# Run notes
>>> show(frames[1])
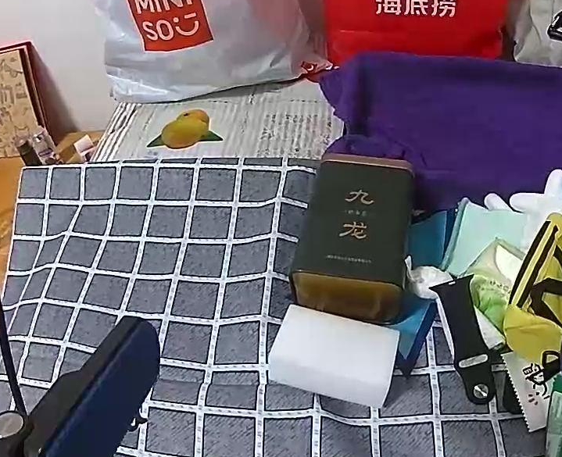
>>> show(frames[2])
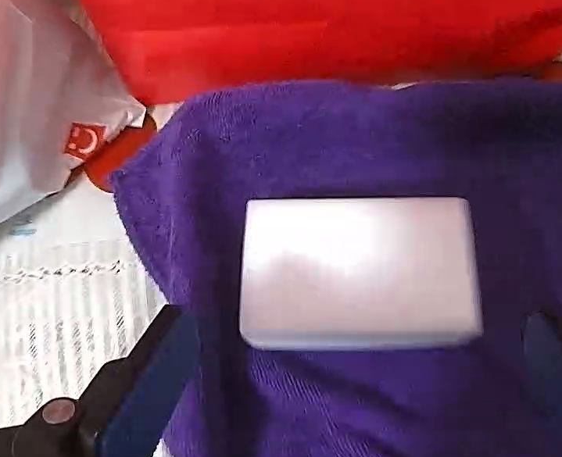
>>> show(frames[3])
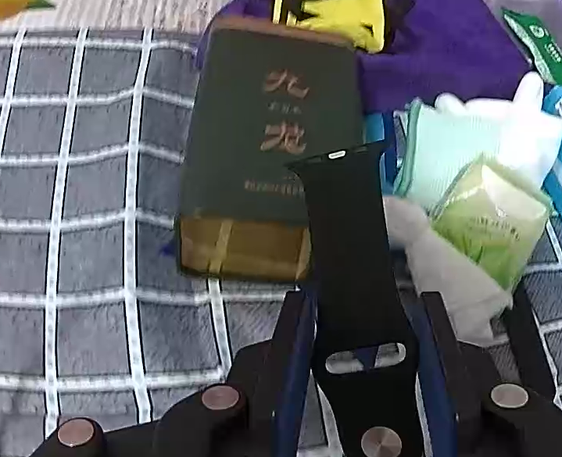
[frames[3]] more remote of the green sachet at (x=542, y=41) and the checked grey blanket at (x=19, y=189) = green sachet
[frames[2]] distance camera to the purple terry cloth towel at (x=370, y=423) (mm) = 171
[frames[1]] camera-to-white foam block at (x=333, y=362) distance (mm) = 307
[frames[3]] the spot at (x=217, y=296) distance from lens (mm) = 224
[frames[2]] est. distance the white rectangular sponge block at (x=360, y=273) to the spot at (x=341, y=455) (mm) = 71
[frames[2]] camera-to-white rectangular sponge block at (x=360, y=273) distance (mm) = 157
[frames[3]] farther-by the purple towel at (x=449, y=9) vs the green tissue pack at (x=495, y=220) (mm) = 144
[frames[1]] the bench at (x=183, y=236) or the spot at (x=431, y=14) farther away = spot at (x=431, y=14)
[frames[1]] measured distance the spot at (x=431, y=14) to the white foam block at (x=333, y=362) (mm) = 422
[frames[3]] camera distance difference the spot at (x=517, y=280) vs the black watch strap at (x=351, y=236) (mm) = 106
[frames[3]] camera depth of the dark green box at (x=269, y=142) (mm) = 197
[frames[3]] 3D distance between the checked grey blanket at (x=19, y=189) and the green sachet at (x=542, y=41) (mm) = 437
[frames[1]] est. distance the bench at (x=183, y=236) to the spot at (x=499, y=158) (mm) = 316
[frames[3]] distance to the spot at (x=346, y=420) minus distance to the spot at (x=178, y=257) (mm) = -103
